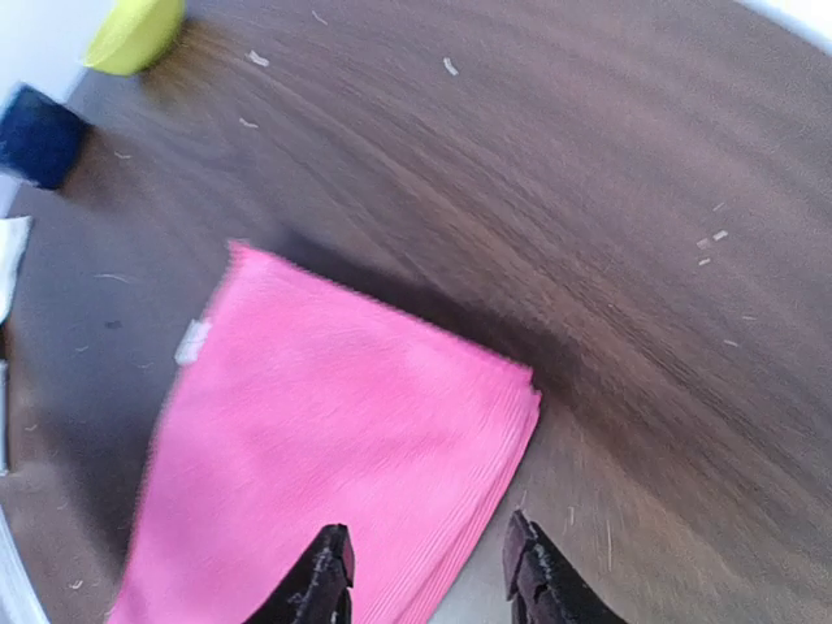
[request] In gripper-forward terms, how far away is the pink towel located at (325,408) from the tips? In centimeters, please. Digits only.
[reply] 7.7
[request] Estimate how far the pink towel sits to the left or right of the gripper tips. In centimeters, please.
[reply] left: 4.0
